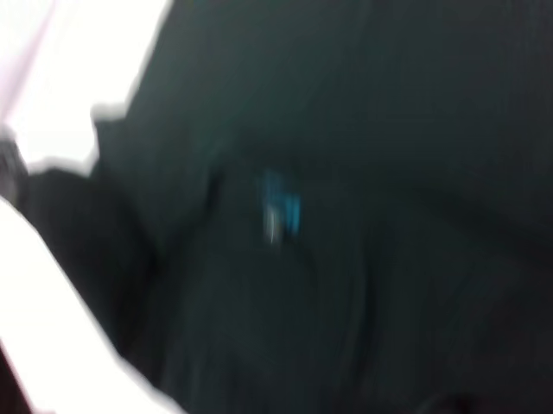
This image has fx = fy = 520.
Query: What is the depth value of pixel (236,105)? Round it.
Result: Looks like 0.40 meters.
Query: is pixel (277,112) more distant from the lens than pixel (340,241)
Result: Yes
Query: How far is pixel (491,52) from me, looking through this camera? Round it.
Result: Pixel (491,52) sits about 0.27 meters away.
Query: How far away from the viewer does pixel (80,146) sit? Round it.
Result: Around 0.57 meters.
